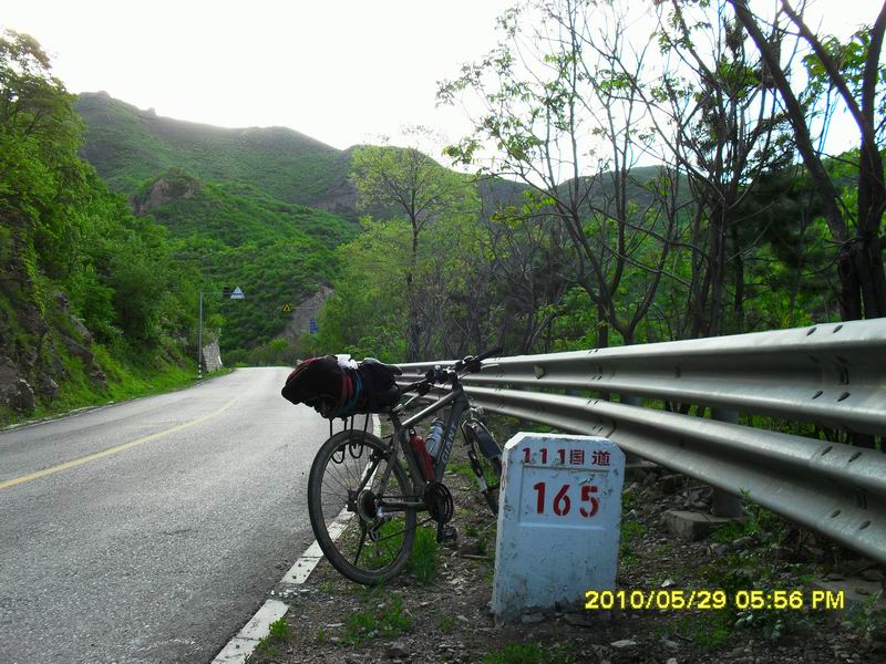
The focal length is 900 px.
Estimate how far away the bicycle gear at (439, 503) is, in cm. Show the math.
Edge pixels: (431, 482), (447, 523)
Actual size ~ 20.2 cm
Size in pixels = sqrt((447 - 431)**2 + (523 - 482)**2) = 44 px
Distance = focal length * actual size / size in pixels = 900 * 20.2 / 44 = 413.2 cm
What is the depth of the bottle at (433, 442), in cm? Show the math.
Edge pixels: (441, 418), (434, 461)
Actual size ~ 20.7 cm
Size in pixels = sqrt((441 - 434)**2 + (461 - 418)**2) = 44 px
Distance = focal length * actual size / size in pixels = 900 * 20.7 / 44 = 423.4 cm
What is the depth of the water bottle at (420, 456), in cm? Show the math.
Edge pixels: (413, 432), (431, 480)
Actual size ~ 24.1 cm
Size in pixels = sqrt((431 - 413)**2 + (480 - 432)**2) = 51 px
Distance = focal length * actual size / size in pixels = 900 * 24.1 / 51 = 425.3 cm
